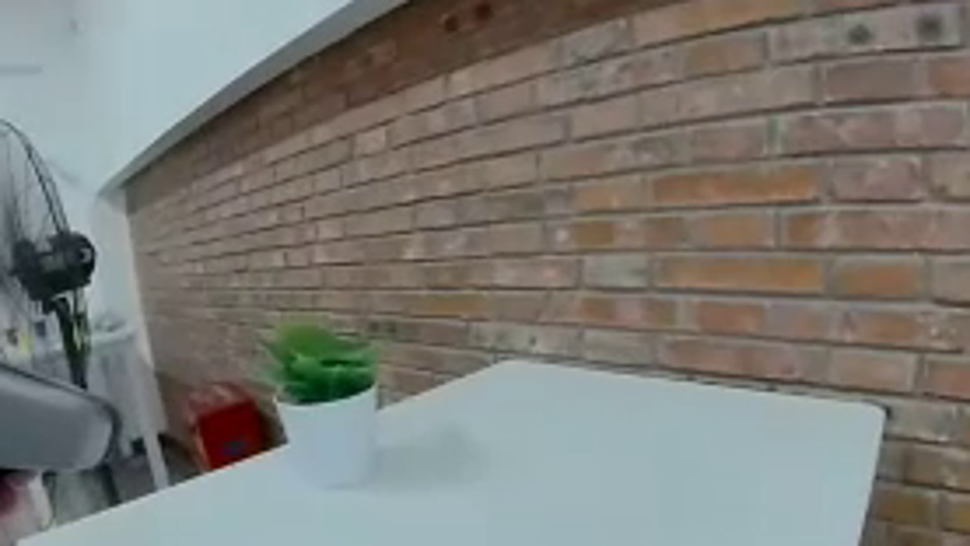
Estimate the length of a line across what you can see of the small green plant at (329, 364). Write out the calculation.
Real size ~ 9.9 cm
Edges: (274, 364), (372, 364)
Apparent size = 372 - 274 = 98 px
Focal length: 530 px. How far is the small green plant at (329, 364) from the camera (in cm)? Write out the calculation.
Depth = focal length * real size / apparent size = 530 * 9.9 / 98 = 53.5 cm
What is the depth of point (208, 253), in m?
1.820
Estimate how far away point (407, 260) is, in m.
1.099
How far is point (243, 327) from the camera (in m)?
1.734
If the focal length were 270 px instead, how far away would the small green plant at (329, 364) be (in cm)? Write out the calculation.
Depth = focal length * real size / apparent size = 270 * 9.9 / 98 = 27.3 cm
